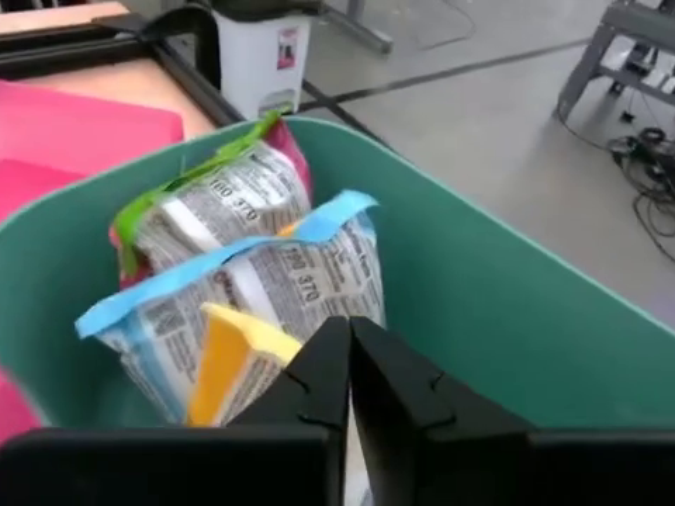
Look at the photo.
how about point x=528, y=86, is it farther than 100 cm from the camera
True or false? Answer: True
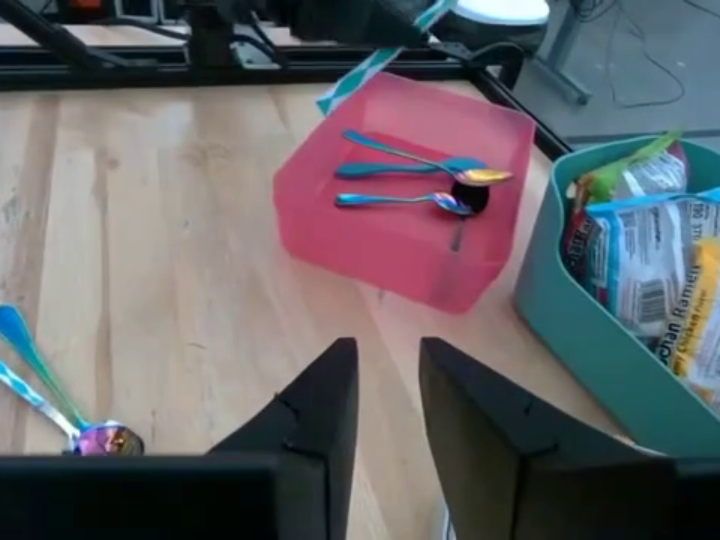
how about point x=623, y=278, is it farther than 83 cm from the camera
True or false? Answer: False
